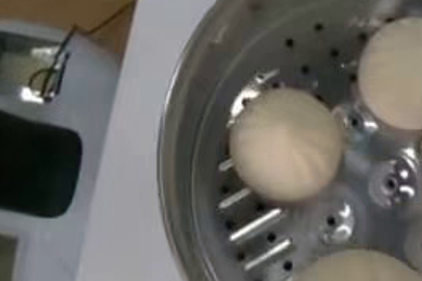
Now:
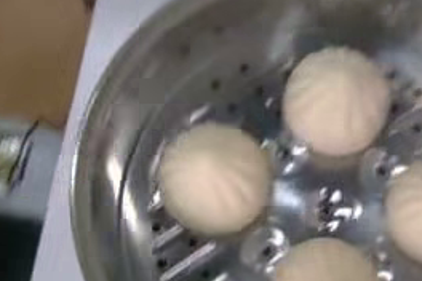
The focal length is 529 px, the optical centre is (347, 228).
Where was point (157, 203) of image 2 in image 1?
[229, 165]
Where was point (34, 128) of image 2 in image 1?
[69, 38]
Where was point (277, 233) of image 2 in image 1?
[343, 205]
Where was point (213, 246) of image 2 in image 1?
[279, 212]
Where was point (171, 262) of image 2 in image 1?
[239, 224]
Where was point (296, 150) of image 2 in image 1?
[368, 121]
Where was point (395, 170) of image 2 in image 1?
out of view
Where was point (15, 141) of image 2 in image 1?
[50, 48]
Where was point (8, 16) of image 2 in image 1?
out of view
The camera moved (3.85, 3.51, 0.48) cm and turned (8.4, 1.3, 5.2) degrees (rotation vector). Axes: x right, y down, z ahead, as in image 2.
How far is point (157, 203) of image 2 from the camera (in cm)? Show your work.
Same point in image 1: (229, 165)
Lens distortion: small
Corrected for the turn = (229, 165) rotated by (-8.4, -1.3, -5.2) degrees = (215, 254)
Disparity in x = 215 - 157 = 58 px
Pixels from centre = 215 - 347 = -132 px
Depth = (focal length · move right - pixels from centre · move ahead) / disparity = (529 · 3.85 - (-132) · 0.48) / 58 = (2036.65 - (-63.36)) / 58 = 2100.01 / 58 = 36.2 cm
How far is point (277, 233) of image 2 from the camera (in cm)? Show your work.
Same point in image 1: (343, 205)
Lens distortion: small
Corrected for the turn = (343, 205) rotated by (-8.4, -1.3, -5.2) degrees = (332, 284)
Disparity in x = 332 - 277 = 55 px
Pixels from centre = 332 - 347 = -15 px
Depth = (focal length · move right - pixels from centre · move ahead) / disparity = (529 · 3.85 - (-15) · 0.48) / 55 = (2036.65 - (-7.2)) / 55 = 2043.85 / 55 = 37.2 cm
